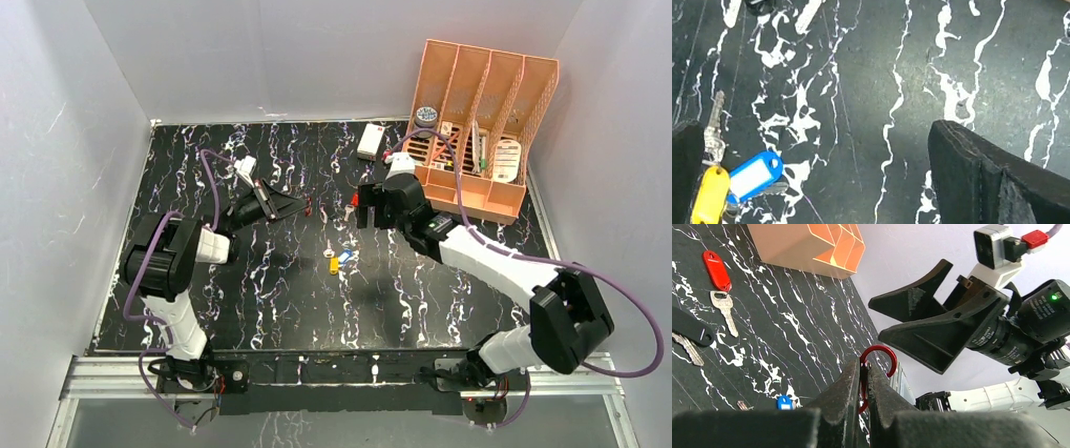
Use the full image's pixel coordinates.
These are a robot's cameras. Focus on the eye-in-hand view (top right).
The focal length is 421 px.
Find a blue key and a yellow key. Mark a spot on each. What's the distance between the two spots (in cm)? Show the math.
Blue key: pixel (755, 175), depth: about 28.9 cm
Yellow key: pixel (711, 201), depth: about 29.1 cm
Difference in the image plane: about 3.7 cm
Depth difference = 29.1 - 28.9 = 0.2 cm
Distance = sqrt(difference in the image plane^2 + depth difference^2) = sqrt(3.7^2 + 0.2^2) = 3.7 cm
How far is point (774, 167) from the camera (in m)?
0.289
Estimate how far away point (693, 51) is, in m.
0.312
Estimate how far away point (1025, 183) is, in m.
0.085
